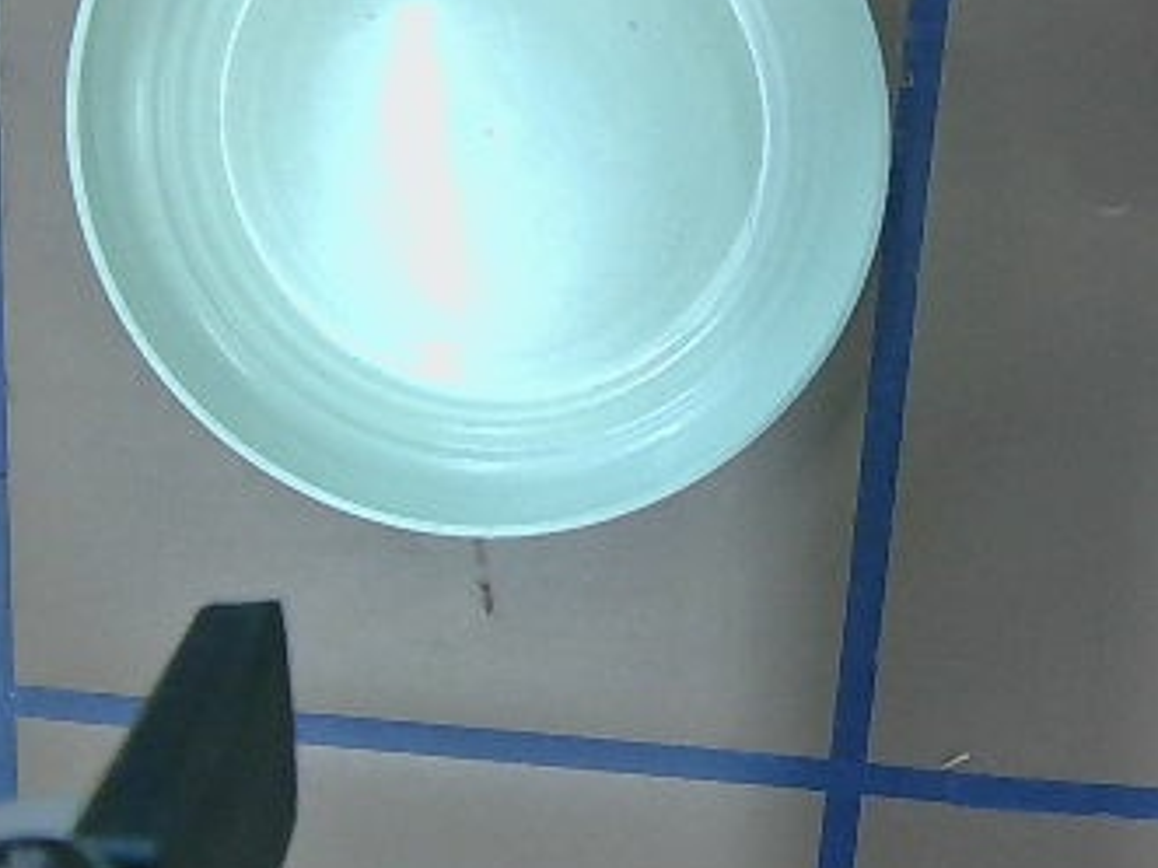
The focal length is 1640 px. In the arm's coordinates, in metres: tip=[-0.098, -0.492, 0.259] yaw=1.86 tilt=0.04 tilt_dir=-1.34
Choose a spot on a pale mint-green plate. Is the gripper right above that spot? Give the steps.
Pale mint-green plate: pixel (481, 106)
Where the gripper would land: (774, 191)
Offset right in the picture ~ -0.072 m
Offset up in the picture ~ 0.021 m
Picture right, in the arm's axes = (cos(yaw), sin(yaw)) = (cos(1.86), sin(1.86)) = (-0.285, 0.958)
Picture up, in the arm's axes = (-sin(yaw), cos(yaw)) = (-0.958, -0.285)
Move = offset right * picture right + offset up * picture up = -0.072 * (-0.285, 0.958) + 0.021 * (-0.958, -0.285) = (0.000, -0.075) m
New position = tip + move = (-0.098, -0.492) + (0.000, -0.075) = (-0.098, -0.567) m
Length of the move = sqrt(0.000**2 + (-0.075)**2) = 0.075 m
Lined up (within 0.02 m)? 0.075 >= 0.02, so no
